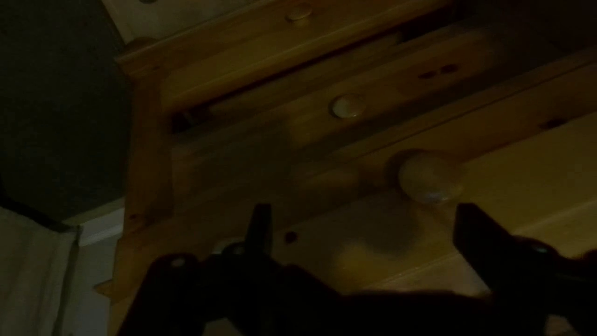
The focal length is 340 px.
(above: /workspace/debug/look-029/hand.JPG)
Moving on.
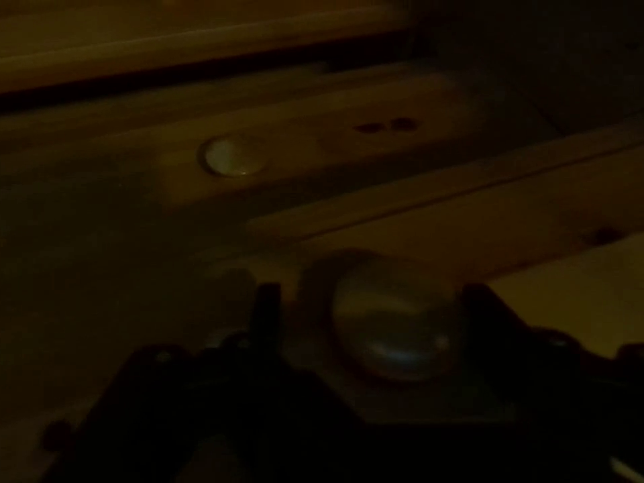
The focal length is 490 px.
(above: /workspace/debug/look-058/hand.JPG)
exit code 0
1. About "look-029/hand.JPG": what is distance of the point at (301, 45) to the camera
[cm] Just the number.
54.5
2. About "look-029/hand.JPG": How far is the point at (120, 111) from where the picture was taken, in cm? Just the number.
84.4
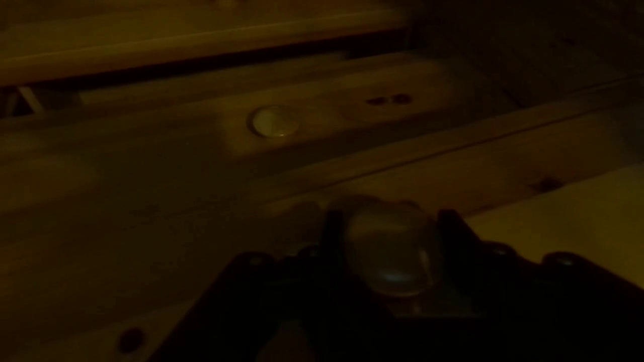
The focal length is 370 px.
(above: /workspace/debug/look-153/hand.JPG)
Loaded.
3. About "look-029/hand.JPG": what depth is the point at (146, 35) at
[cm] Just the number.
75.4
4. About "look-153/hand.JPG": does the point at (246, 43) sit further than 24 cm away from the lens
Yes
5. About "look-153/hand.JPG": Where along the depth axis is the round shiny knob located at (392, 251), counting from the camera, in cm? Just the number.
15.1
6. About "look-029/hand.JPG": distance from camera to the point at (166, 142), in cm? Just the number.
54.5
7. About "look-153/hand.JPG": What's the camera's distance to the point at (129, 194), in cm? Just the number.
30.4
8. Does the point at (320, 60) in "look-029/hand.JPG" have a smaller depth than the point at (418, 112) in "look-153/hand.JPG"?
No
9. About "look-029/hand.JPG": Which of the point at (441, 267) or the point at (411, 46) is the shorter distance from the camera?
point at (441, 267)
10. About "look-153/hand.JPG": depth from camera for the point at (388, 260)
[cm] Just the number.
14.8
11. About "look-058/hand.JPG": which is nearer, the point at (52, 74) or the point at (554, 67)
point at (52, 74)
